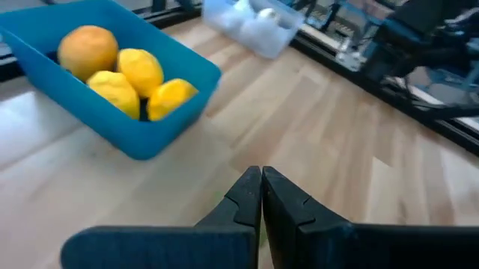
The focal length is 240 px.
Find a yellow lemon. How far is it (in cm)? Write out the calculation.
Location: (108, 83)
Edges: (96, 73), (139, 105)
Span in the image = √((139 - 96)² + (105 - 73)²) = 54 px
True span ≈ 5.0 cm
Distance from the camera = focal length × true span / span in the image = 240 × 5.0 / 54 = 22.2 cm
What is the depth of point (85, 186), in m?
0.210
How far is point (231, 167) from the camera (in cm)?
27.5
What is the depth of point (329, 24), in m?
2.642
